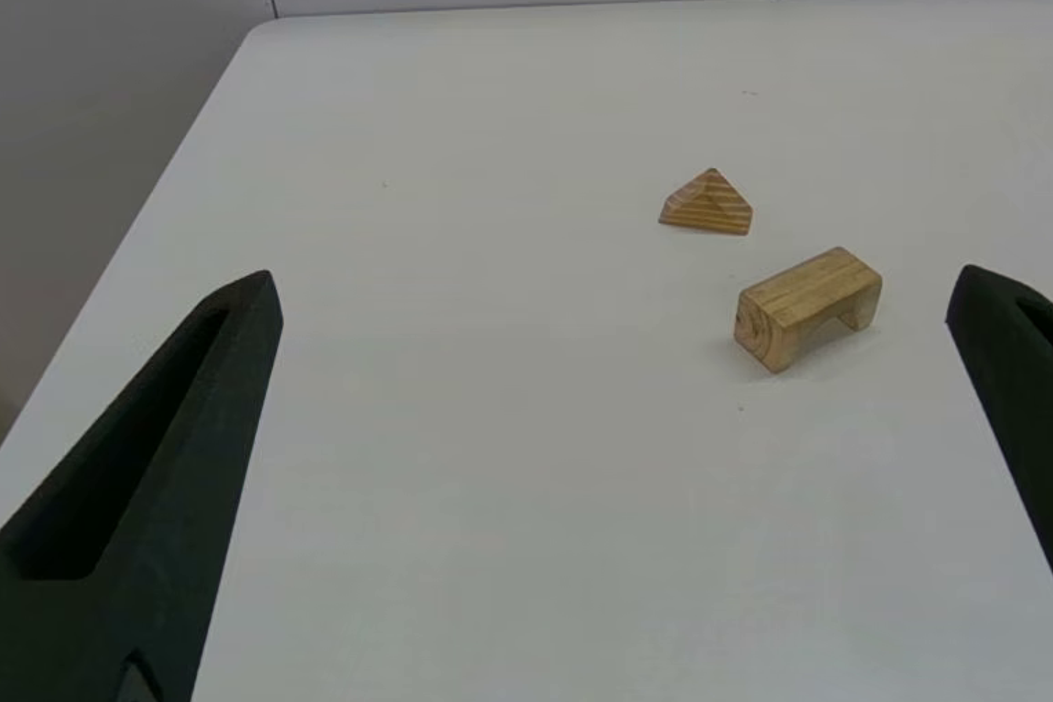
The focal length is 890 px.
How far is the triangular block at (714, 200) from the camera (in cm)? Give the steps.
True size ≈ 4.3 cm
Edge pixels: (672, 194), (751, 207)
Size in pixels = √((751 − 672)² + (207 − 194)²) = 80 px
Depth = focal length × true size / size in pixels = 890 × 4.3 / 80 = 47.8 cm
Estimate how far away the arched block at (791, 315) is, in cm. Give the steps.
True size ≈ 6.8 cm
Edge pixels: (739, 343), (874, 271)
Size in pixels = √((874 − 739)² + (343 − 271)²) = 153 px
Depth = focal length × true size / size in pixels = 890 × 6.8 / 153 = 39.6 cm
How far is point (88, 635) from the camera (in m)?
0.07
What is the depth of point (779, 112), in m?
0.56
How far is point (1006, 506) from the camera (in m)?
0.34
